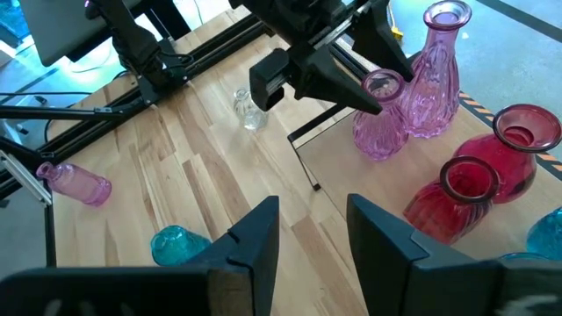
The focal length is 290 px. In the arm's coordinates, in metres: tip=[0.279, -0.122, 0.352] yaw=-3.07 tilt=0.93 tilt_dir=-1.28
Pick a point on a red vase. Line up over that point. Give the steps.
Red vase: pixel (528, 128)
Where the gripper would land: (363, 294)
Offset right in the picture ≈ 0.149 m
Offset up in the picture ≈ 0.092 m
Picture right, in the arm's axes = (cos(yaw), sin(yaw)) = (cos(-3.07), sin(-3.07)) = (-0.997, -0.072)
Picture up, in the arm's axes = (-sin(yaw), cos(yaw)) = (0.072, -0.997)
Move = offset right × picture right + offset up × picture up = 0.149 × (-0.997, -0.072) + 0.092 × (0.072, -0.997) = (-0.142, -0.102) m
Goal = tip + move = (0.279, -0.122) + (-0.142, -0.102) = (0.137, -0.224) m
Distance to move = √((-0.142)² + (-0.102)²) = 0.175 m
Lined up before moving (within 0.02 m)? 0.175 ≥ 0.02, so no
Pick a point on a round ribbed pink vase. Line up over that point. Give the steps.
Round ribbed pink vase: pixel (379, 131)
Where the gripper would land: (363, 294)
Offset right in the picture ≈ 0.045 m
Offset up in the picture ≈ 0.136 m
Picture right, in the arm's axes = (cos(yaw), sin(yaw)) = (cos(-3.07), sin(-3.07)) = (-0.997, -0.072)
Picture up, in the arm's axes = (-sin(yaw), cos(yaw)) = (0.072, -0.997)
Move = offset right × picture right + offset up × picture up = 0.045 × (-0.997, -0.072) + 0.136 × (0.072, -0.997) = (-0.035, -0.139) m
Goal = tip + move = (0.279, -0.122) + (-0.035, -0.139) = (0.244, -0.261) m
Distance to move = √((-0.035)² + (-0.139)²) = 0.143 m
Lined up before moving (within 0.02 m)? 0.143 ≥ 0.02, so no
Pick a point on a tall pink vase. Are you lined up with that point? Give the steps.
Tall pink vase: pixel (430, 101)
Where the gripper would land: (363, 294)
Offset right in the picture ≈ 0.100 m
Offset up in the picture ≈ 0.161 m
Picture right, in the arm's axes = (cos(yaw), sin(yaw)) = (cos(-3.07), sin(-3.07)) = (-0.997, -0.072)
Picture up, in the arm's axes = (-sin(yaw), cos(yaw)) = (0.072, -0.997)
Move = offset right × picture right + offset up × picture up = 0.100 × (-0.997, -0.072) + 0.161 × (0.072, -0.997) = (-0.088, -0.168) m
Goal = tip + move = (0.279, -0.122) + (-0.088, -0.168) = (0.191, -0.290) m
Distance to move = √((-0.088)² + (-0.168)²) = 0.190 m
Lined up (within 0.02 m)? 0.190 ≥ 0.02, so no
